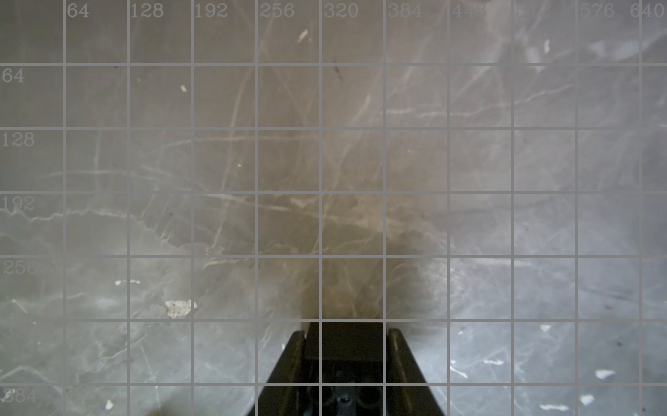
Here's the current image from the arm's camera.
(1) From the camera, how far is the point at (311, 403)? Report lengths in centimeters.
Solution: about 7.8 cm
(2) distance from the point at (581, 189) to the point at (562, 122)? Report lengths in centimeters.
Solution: about 2.4 cm
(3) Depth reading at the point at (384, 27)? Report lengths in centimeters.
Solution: about 8.2 cm
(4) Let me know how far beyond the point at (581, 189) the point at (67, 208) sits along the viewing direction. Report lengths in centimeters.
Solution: about 2.8 cm
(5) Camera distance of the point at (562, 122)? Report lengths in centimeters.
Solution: about 8.0 cm
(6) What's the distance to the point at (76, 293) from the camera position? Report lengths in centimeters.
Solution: about 11.9 cm
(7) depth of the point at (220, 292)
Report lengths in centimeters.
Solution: about 10.9 cm
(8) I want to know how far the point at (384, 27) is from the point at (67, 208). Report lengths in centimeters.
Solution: about 15.2 cm
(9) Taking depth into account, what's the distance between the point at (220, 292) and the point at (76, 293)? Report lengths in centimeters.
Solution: about 7.4 cm
